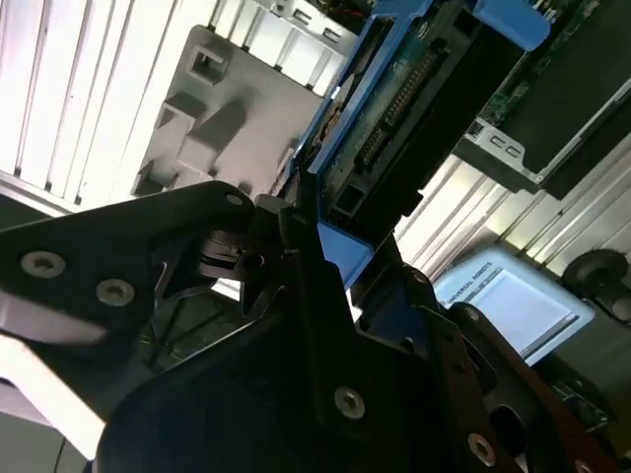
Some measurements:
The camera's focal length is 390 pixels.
Of the spot at pixel (328, 454) and the spot at pixel (609, 172), the one nearer the lens is the spot at pixel (328, 454).
The spot at pixel (390, 350) sits 8.8 cm from the camera.
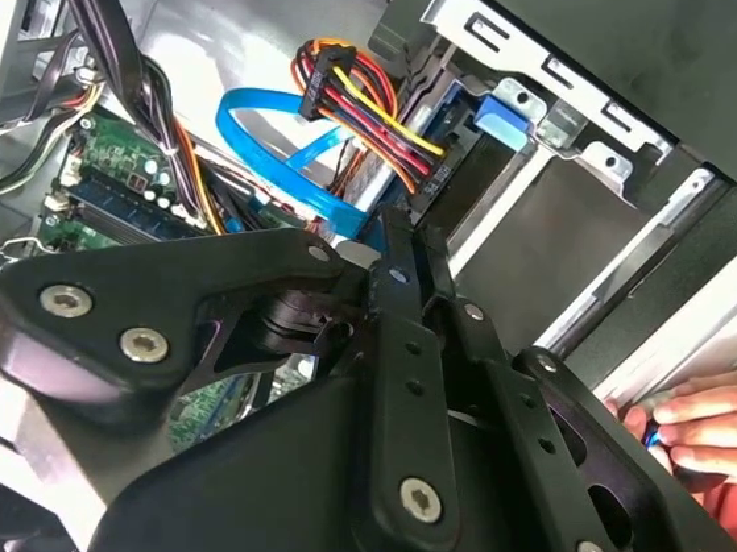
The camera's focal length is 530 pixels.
Of the spot at pixel (4, 62) and the spot at pixel (46, 492), the one nearer the lens is the spot at pixel (46, 492).
The spot at pixel (679, 182) sits 15.6 cm from the camera.
